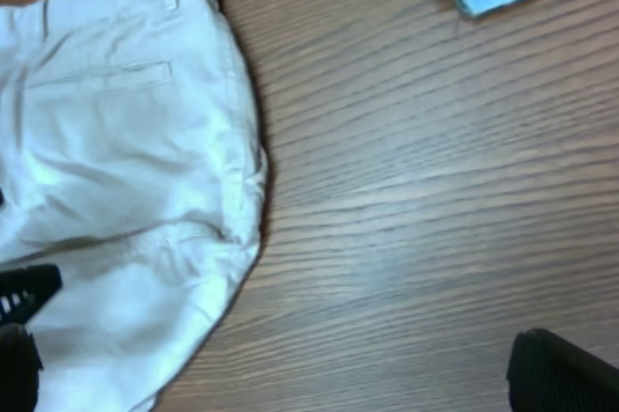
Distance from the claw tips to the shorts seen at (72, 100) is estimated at 0.410 metres.
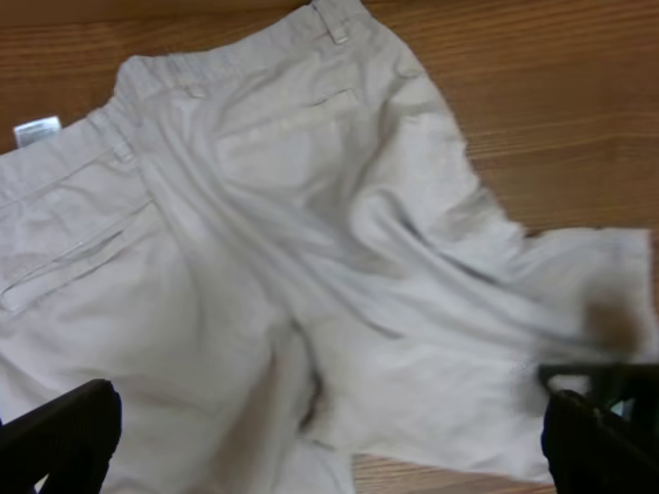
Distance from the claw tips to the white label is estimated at 0.416 metres.
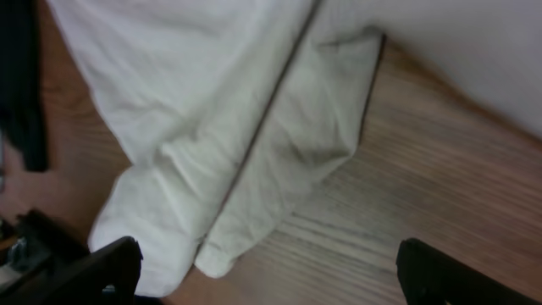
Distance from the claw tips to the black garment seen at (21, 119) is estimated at 0.397 metres.
